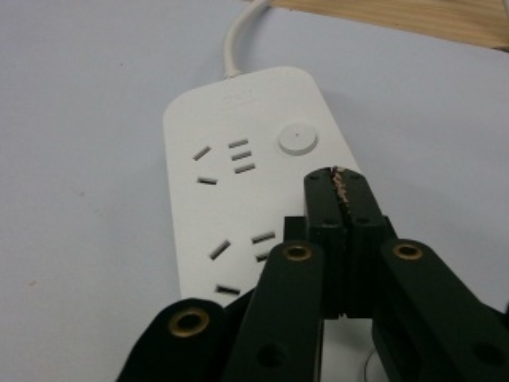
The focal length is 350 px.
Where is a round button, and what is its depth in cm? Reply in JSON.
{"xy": [299, 132], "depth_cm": 13.0}
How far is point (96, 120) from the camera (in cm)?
19.5
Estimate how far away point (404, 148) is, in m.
0.165
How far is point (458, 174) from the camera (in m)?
0.154
